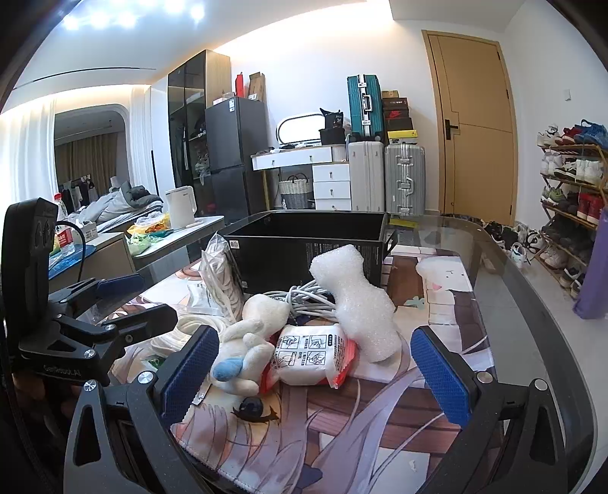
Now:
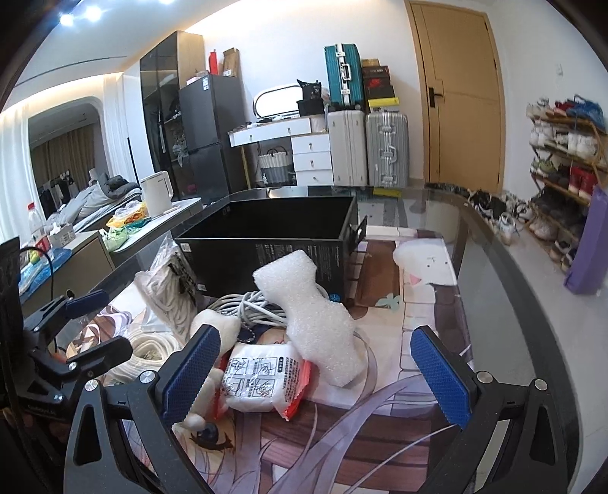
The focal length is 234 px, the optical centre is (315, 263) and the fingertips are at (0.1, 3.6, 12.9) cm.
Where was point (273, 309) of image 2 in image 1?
[322, 295]
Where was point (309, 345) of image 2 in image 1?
[358, 321]
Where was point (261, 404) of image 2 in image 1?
[313, 372]
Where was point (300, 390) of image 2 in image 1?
[346, 364]
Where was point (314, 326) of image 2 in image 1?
[362, 305]
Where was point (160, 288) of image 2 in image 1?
[219, 269]
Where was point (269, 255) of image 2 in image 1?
[317, 253]
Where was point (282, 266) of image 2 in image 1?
[338, 255]
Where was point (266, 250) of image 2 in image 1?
[314, 249]
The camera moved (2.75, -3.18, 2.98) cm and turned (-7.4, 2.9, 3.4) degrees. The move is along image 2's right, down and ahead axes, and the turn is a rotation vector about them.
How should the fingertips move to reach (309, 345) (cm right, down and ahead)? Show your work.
Match in image 1: (358, 321)
Lens distortion: small
Corrected for the turn = (358, 321) rotated by (7.4, -2.9, -3.4) degrees = (347, 287)
Disparity in y = 287 - 345 = -58 px
Pixels from centre = 287 - 263 = 24 px
Depth = (focal length · move down - pixels from centre · move ahead) / disparity = (234 · (-3.18) - 24 · 2.98) / (-58) = (-744.12 - 71.52) / (-58) = -815.64 / (-58) = 14.1 cm
Right of the camera ≈ -0.4 cm
Down from the camera ≈ 5.2 cm
From the fingertips = (right, down, depth) - fingertips = (-0.4, 5.2, 14.1) - (0.1, 3.6, 12.9) = (-0.5, 1.6, 1.2) cm
Between the fingers? maybe
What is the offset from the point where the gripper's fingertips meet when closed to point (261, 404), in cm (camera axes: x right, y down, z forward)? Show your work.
Match in image 1: (313, 372)
Lens distortion: too large to triangulate
Depth by eye ≈ 12.0 cm
Right of the camera ≈ -3.3 cm
Down from the camera ≈ 8.4 cm
From the fingertips = (right, down, depth) - fingertips = (-3.3, 8.4, 12.0) - (0.1, 3.6, 12.9) = (-3.4, 4.8, -0.9) cm
Between the fingers? no
